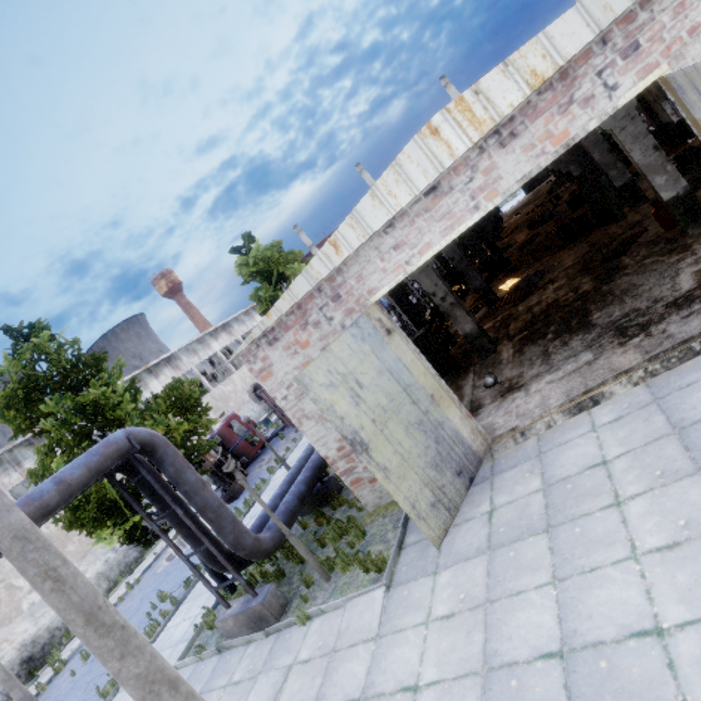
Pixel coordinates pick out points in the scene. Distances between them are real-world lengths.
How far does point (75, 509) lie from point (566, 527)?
32.7ft

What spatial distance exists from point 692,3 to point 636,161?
589 cm

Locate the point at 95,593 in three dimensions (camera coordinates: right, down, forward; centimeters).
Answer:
(-275, 262, 486)

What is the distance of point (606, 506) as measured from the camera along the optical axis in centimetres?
670

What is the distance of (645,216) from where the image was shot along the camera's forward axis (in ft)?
54.3

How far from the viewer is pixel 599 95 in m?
7.64

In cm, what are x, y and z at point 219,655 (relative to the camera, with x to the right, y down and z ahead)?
(-302, 698, 1048)

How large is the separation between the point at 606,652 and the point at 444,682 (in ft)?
6.63

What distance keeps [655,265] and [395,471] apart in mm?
8936

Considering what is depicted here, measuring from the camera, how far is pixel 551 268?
753 inches

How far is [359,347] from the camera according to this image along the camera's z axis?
8.95 m

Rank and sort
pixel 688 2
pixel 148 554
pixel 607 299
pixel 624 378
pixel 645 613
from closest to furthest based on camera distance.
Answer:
pixel 645 613 → pixel 688 2 → pixel 624 378 → pixel 607 299 → pixel 148 554

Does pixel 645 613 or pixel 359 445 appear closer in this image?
pixel 645 613

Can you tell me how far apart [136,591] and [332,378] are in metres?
19.9

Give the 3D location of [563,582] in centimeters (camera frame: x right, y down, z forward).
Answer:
(262, 290, 606)

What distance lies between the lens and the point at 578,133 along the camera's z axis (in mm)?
7864

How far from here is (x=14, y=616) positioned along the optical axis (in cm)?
2154

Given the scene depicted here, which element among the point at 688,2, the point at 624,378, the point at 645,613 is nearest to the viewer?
the point at 645,613

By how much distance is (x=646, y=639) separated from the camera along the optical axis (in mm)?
4831

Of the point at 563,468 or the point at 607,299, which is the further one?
the point at 607,299

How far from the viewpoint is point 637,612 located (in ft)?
16.8

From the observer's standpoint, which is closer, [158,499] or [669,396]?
[669,396]

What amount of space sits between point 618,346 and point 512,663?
690cm
